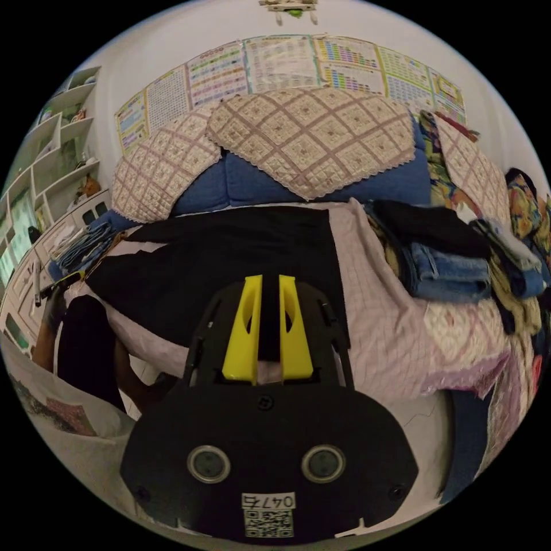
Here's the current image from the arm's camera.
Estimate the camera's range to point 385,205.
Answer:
35 centimetres
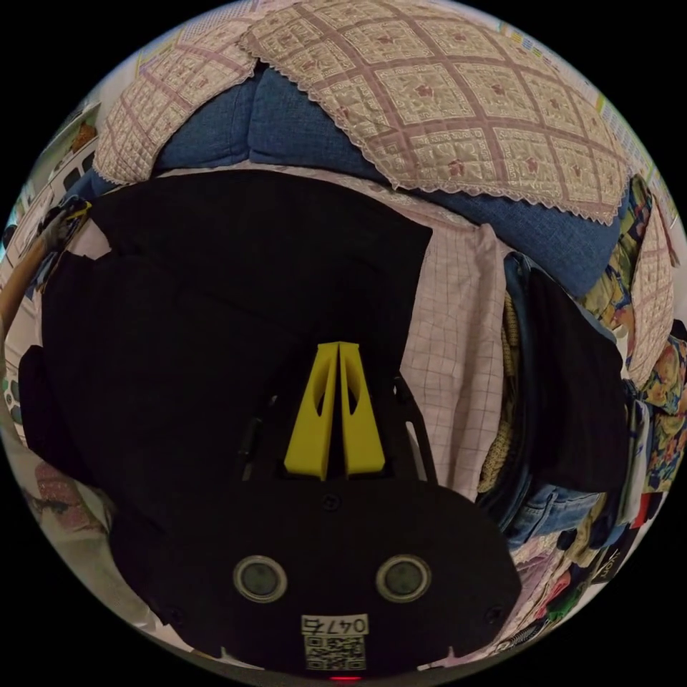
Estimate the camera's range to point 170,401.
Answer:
14 centimetres
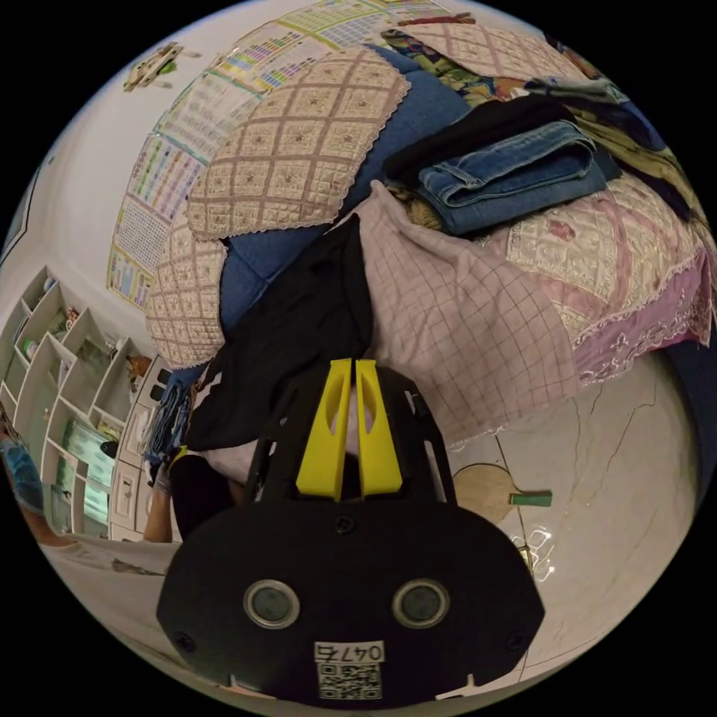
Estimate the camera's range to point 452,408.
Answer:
20 centimetres
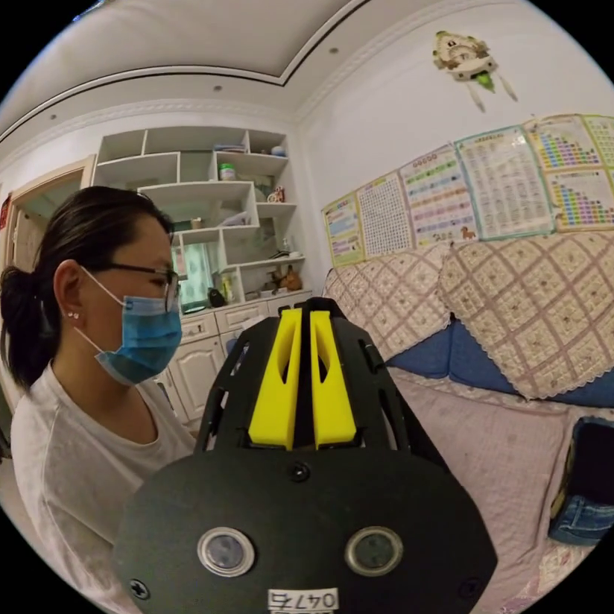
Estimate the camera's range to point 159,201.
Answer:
158 centimetres
